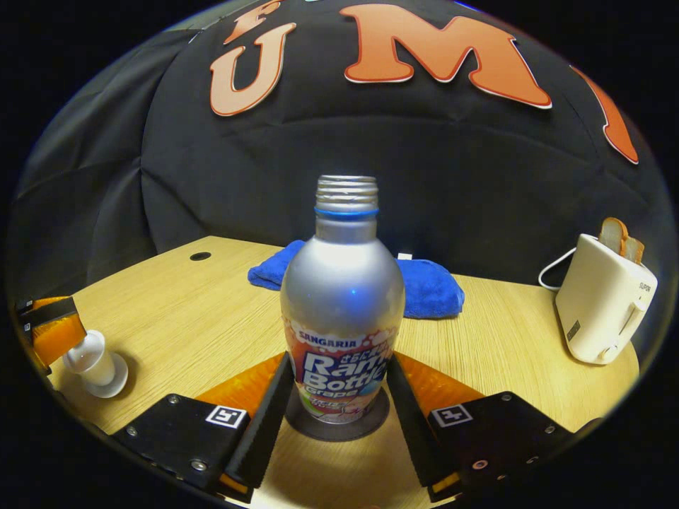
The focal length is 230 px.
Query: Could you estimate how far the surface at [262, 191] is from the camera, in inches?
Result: 19.4 inches
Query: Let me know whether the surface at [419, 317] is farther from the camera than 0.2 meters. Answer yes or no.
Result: yes
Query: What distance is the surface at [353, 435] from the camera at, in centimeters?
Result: 12.4 centimeters
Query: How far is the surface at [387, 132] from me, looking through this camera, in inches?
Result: 14.5 inches
